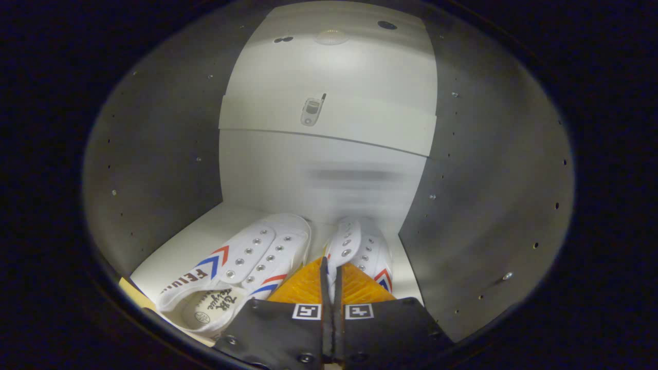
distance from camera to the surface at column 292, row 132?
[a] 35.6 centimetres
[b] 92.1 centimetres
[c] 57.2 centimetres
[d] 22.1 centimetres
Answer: d
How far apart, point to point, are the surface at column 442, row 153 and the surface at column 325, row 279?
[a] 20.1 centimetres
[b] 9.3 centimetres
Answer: a
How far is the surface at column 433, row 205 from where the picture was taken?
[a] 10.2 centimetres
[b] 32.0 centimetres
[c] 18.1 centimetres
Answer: c
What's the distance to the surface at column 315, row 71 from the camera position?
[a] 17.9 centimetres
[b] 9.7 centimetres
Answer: a
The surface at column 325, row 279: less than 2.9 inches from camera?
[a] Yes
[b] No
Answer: b
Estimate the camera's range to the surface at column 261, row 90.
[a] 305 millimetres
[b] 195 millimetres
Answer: b
